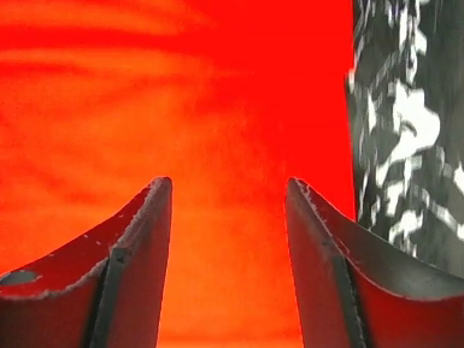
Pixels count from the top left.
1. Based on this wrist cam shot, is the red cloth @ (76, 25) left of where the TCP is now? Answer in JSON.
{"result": true}
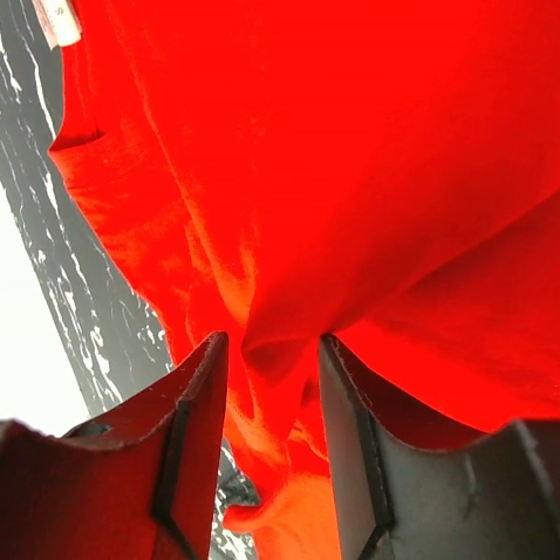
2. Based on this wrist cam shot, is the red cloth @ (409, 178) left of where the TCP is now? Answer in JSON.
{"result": false}
